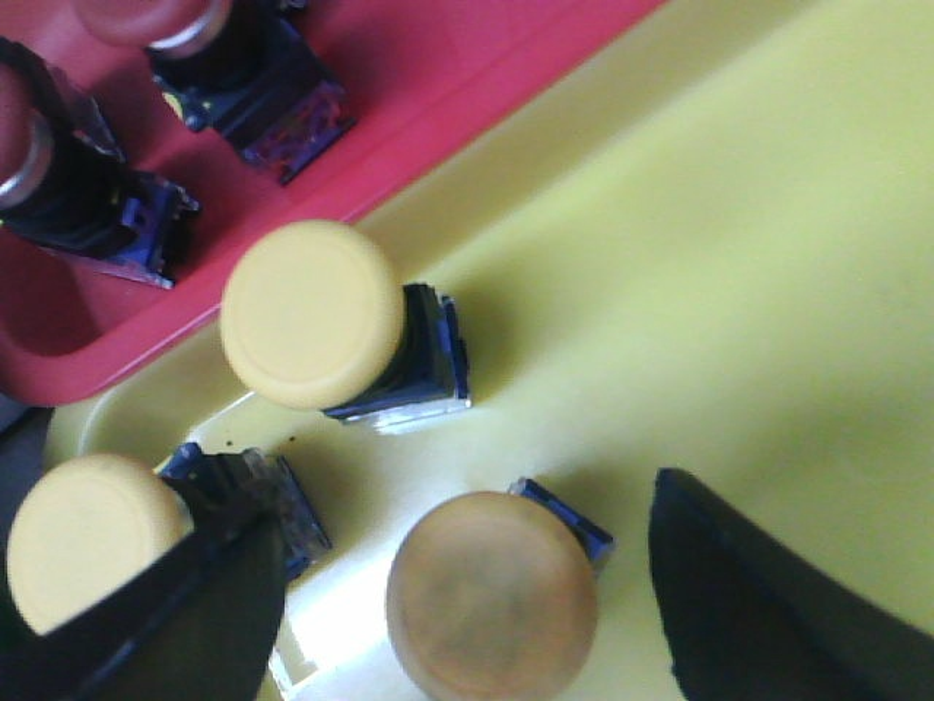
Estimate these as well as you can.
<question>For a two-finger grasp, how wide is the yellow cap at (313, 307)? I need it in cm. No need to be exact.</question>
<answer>4 centimetres</answer>
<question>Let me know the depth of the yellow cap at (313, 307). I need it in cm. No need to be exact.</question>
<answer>14 centimetres</answer>
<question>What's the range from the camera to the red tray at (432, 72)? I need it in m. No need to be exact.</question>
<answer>0.23 metres</answer>
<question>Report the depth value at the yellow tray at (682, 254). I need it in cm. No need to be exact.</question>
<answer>20 centimetres</answer>
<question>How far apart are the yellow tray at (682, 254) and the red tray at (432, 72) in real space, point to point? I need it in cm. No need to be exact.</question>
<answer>10 centimetres</answer>
